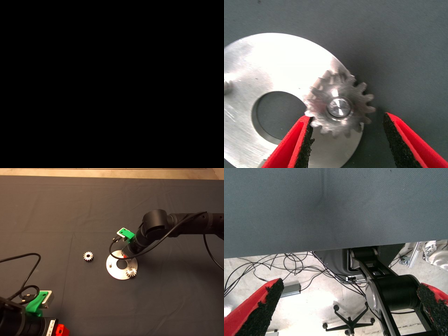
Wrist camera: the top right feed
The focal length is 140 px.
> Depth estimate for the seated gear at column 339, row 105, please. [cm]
8.1 cm.
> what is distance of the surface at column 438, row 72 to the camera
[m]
0.108 m.
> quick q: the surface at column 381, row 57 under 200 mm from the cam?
Yes.
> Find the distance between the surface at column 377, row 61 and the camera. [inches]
4.2 in.
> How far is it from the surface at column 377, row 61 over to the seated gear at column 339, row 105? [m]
0.050 m.
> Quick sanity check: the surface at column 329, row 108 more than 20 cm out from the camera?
No.
